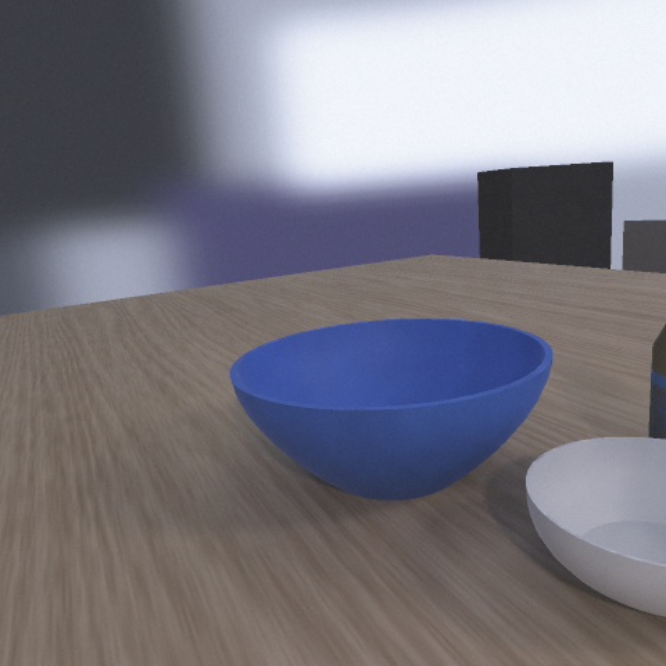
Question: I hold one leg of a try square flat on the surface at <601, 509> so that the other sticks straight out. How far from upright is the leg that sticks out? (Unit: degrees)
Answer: 38°

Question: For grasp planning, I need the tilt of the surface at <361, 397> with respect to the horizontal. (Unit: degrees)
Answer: 49°

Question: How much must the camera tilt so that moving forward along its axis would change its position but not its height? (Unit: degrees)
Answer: 13°

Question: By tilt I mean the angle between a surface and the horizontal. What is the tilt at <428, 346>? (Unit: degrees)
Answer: 66°

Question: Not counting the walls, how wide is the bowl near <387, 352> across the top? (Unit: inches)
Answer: 6.6 inches

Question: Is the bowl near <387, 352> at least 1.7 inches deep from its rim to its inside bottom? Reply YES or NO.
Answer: YES

